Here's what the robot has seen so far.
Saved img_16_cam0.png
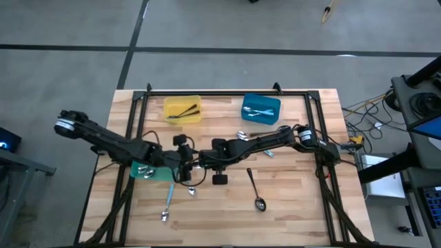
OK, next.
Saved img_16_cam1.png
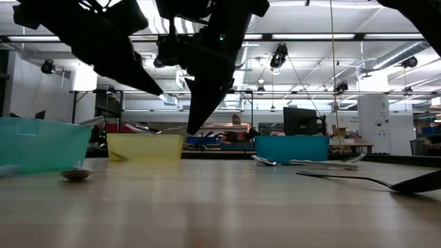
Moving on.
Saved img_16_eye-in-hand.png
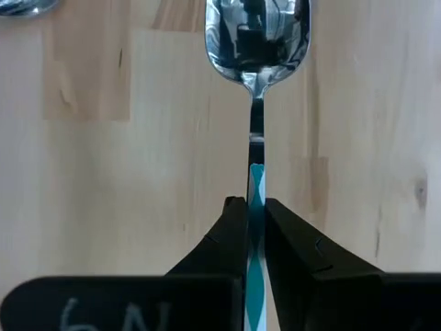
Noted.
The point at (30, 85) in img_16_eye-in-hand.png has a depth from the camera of 6.0 in.
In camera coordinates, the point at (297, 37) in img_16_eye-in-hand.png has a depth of 3.9 in.
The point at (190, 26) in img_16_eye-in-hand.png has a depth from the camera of 6.2 in.
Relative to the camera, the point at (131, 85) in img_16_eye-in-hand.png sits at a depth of 6.2 in.
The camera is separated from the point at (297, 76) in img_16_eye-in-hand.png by 6.5 in.
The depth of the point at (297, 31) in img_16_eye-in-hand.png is 3.9 in.
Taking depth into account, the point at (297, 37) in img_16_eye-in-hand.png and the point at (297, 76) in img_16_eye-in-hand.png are 2.7 in apart.
